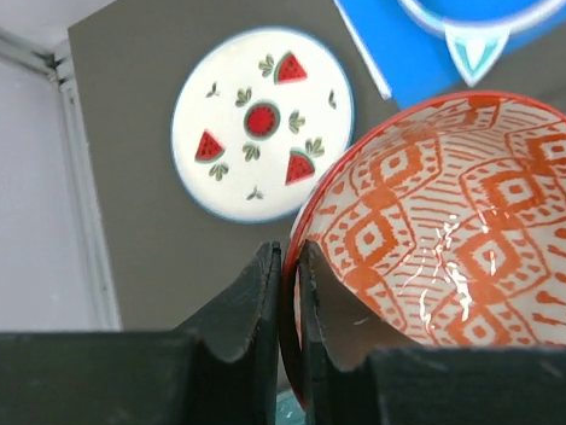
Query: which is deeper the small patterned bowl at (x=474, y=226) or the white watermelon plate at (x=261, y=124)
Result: Probably the white watermelon plate.
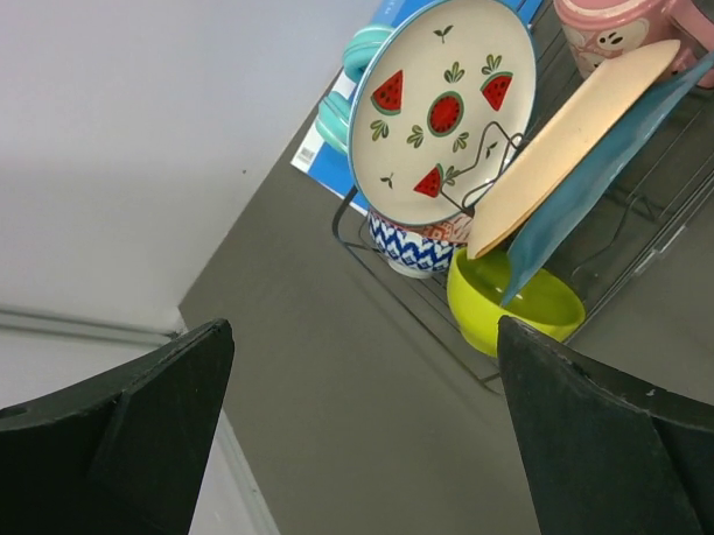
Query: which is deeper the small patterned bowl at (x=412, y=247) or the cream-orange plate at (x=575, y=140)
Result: Probably the small patterned bowl.
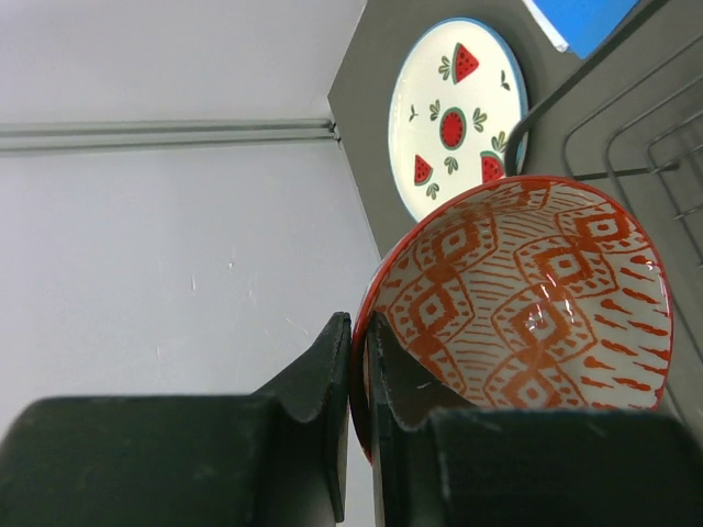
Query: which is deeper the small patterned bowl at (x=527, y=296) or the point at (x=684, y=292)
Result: Probably the point at (x=684, y=292).
